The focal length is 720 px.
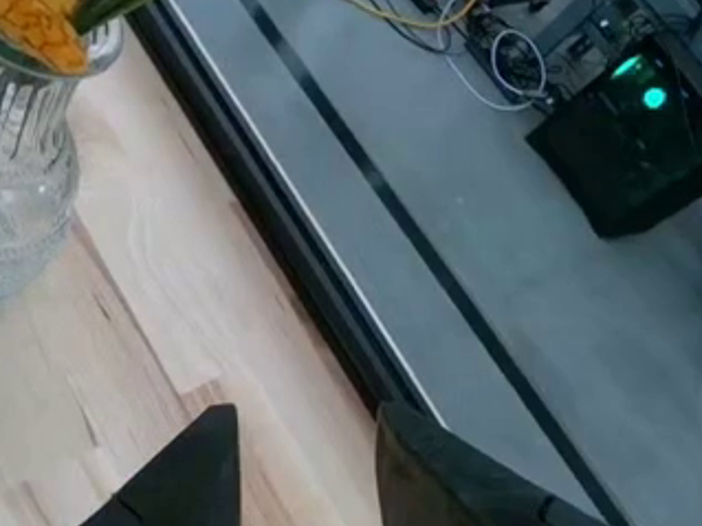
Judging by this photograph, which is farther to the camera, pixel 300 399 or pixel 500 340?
pixel 500 340

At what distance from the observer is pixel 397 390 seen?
36.8cm

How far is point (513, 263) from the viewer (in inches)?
87.34

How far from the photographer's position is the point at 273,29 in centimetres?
220.2

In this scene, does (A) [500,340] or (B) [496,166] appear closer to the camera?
(A) [500,340]

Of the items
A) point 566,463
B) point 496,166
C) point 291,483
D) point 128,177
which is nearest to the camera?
point 291,483

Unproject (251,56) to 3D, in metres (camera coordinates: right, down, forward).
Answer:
(-0.290, -0.590, 2.061)

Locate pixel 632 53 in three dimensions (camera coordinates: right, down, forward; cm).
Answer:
(88.5, -66.5, 249.4)

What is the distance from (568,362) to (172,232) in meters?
1.906

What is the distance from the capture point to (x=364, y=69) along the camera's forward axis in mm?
2369

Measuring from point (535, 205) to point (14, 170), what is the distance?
236.3cm

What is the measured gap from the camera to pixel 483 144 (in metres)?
2.503

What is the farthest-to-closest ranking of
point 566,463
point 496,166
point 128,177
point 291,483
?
point 496,166 → point 566,463 → point 128,177 → point 291,483

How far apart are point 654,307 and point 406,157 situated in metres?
1.034

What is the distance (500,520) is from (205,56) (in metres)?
0.396

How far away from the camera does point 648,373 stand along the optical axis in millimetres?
2316

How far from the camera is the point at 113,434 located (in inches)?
10.98

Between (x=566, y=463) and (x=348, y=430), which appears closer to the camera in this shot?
(x=348, y=430)

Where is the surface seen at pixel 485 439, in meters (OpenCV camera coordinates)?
(0.311, 0.420, 1.727)

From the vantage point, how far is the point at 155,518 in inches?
2.53

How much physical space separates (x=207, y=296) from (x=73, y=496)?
0.404 feet

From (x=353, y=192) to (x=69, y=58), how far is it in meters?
1.799

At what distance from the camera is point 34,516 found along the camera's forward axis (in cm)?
24.3
